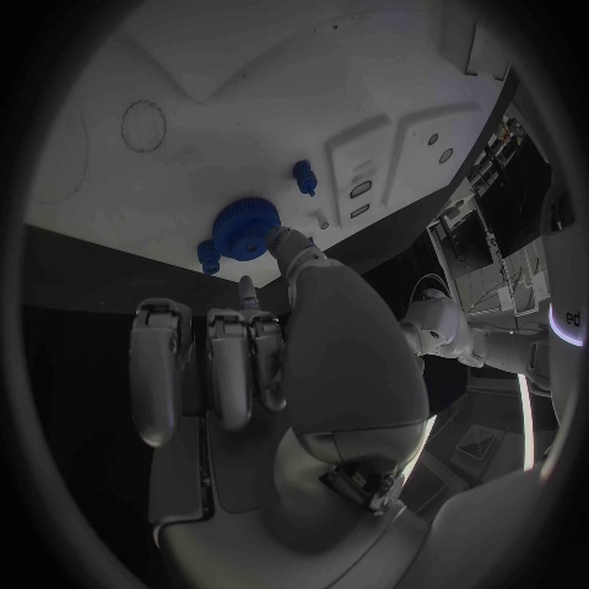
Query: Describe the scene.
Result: A grey robot hand reaches toward a pale surface that holds a large blue gear and smaller blue parts. Another part of a robot is visible on the right, with shelving or equipment in the background. The view is dim and has a round, fisheye look.
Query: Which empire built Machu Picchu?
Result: The Inca Empire built Machu Picchu in the 15th century.
Query: For the log: distance between the small blue knob located at (209, 257) and the gear located at (246, 226)? Report lengths in cm.
Result: 4.2 cm.
Query: Which has the larger depth value, the gear located at (246, 226) or the surface at (395, 209)?
Result: The surface at (395, 209).
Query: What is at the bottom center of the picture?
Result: It is a grey robotic hand with jointed fingers.
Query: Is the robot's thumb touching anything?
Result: It appears to touch the large blue gear.
